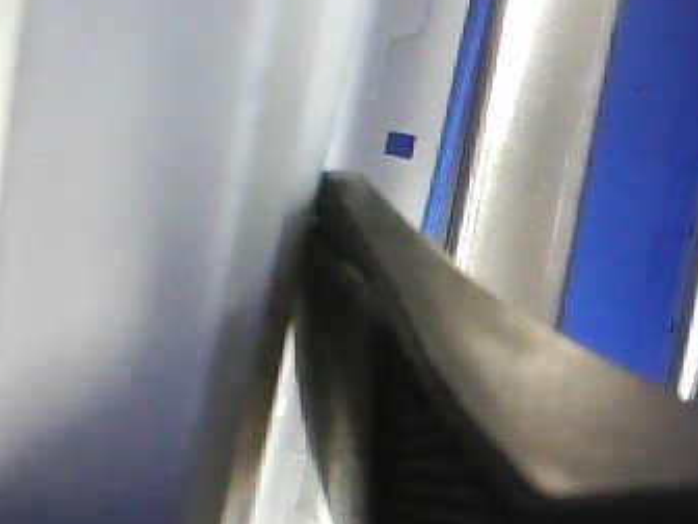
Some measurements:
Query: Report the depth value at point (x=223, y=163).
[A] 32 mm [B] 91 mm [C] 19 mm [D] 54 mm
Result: [B] 91 mm
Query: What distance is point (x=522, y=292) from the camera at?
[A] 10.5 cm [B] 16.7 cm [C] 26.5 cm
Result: [C] 26.5 cm
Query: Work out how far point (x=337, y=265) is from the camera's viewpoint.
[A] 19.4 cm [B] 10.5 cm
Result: [B] 10.5 cm
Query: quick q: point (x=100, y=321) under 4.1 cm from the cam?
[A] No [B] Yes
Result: [A] No
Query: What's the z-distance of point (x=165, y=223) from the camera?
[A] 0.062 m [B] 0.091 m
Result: [B] 0.091 m
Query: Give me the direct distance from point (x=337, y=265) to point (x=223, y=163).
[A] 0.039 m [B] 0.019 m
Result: [B] 0.019 m
